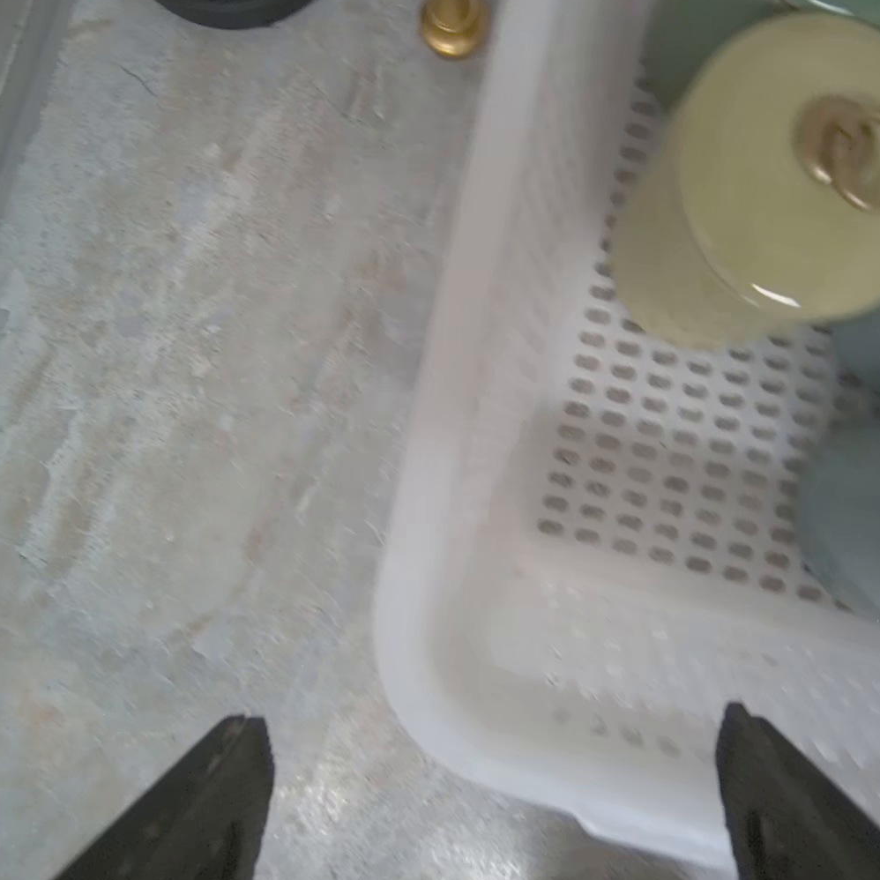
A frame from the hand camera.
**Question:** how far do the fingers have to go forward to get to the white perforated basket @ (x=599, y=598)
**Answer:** 11.9 cm

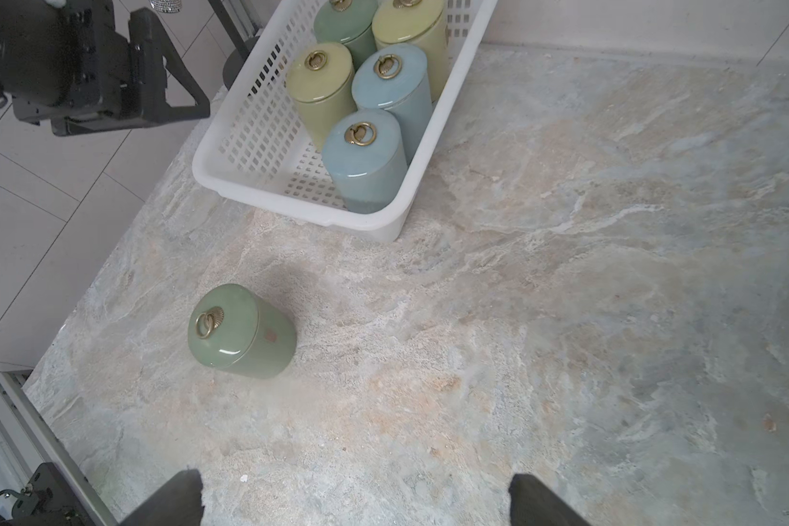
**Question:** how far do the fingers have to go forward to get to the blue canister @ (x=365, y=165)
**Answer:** 26.9 cm

